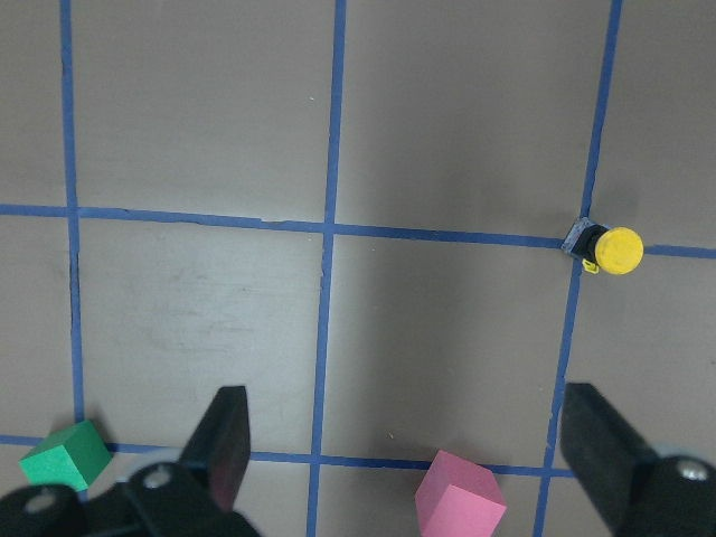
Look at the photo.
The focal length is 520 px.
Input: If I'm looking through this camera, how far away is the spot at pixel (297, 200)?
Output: About 486 mm.
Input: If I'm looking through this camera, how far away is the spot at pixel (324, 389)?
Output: About 521 mm.
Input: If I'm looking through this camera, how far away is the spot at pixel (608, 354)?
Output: About 517 mm.
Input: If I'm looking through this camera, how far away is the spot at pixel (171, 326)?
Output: About 508 mm.
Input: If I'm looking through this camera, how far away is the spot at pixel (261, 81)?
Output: About 465 mm.
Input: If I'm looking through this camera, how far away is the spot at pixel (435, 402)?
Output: About 525 mm.
